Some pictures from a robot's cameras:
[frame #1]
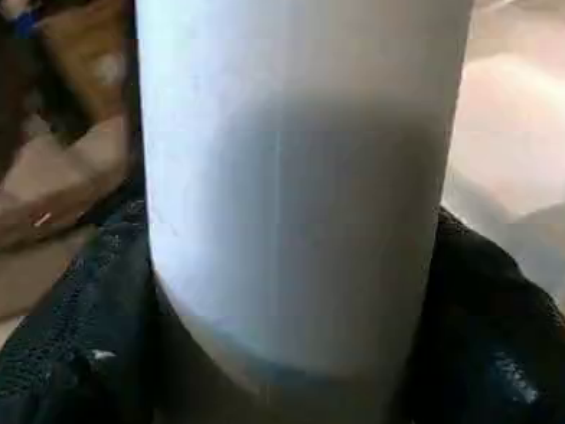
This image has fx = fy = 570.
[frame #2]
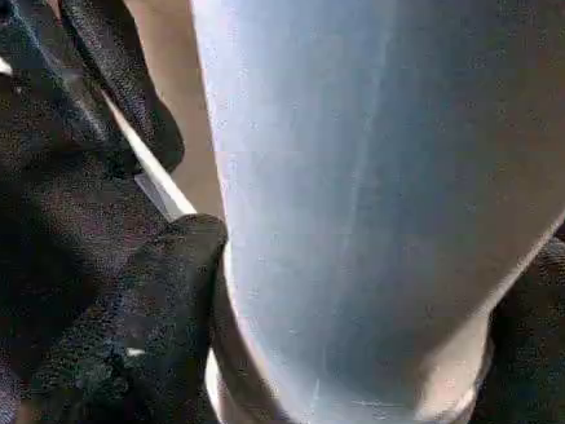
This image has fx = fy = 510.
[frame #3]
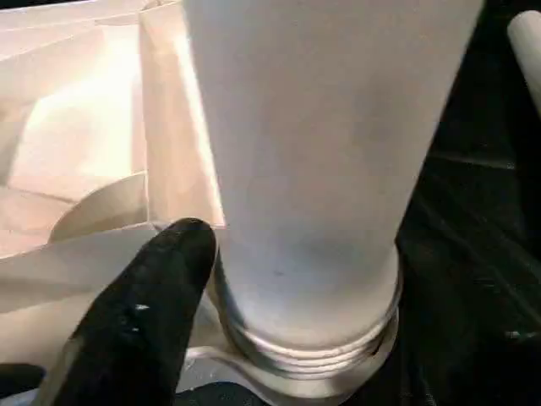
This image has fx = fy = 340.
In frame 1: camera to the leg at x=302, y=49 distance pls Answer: 0.058 m
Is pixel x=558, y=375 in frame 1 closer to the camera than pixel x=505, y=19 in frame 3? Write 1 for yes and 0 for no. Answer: 1
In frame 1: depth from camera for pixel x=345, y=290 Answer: 0.070 m
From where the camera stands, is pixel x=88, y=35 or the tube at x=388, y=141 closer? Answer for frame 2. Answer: The tube at x=388, y=141
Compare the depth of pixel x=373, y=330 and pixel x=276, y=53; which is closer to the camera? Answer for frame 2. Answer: Pixel x=276, y=53
